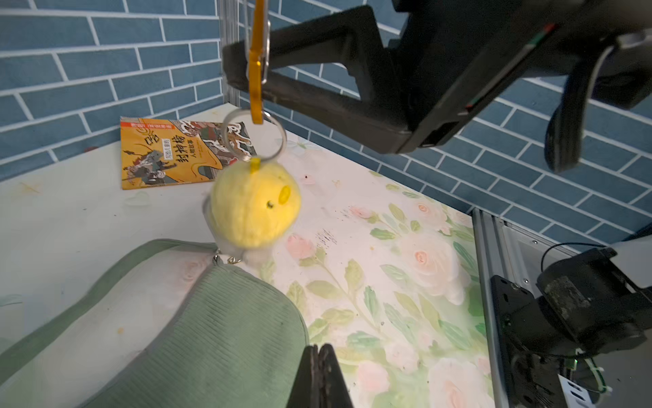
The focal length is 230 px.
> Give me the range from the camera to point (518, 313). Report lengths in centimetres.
Around 33.3 centimetres
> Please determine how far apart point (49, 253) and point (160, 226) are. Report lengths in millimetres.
Around 111 millimetres
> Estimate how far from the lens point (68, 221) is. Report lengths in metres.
Around 0.300 metres
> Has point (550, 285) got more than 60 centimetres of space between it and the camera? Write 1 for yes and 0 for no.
0
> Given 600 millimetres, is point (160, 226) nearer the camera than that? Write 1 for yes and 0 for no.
1
